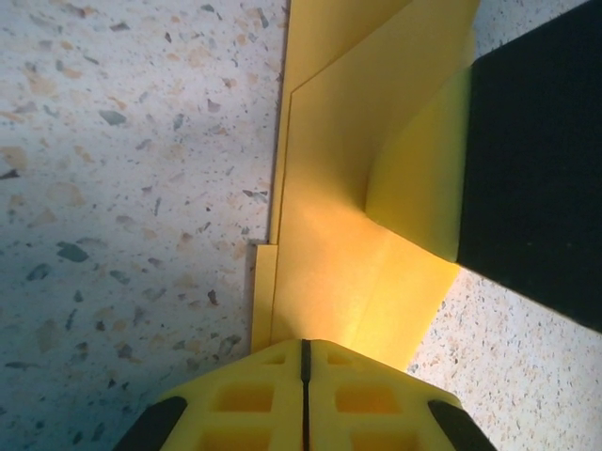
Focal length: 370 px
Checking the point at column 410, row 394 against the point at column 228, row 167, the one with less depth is the point at column 410, row 394.
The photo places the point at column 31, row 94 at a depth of 2.4 inches.
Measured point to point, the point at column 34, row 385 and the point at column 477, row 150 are 3.4 inches apart.
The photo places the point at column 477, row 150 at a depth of 2.4 inches.
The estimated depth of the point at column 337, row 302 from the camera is 4.0 inches.
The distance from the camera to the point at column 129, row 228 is 2.8 inches.
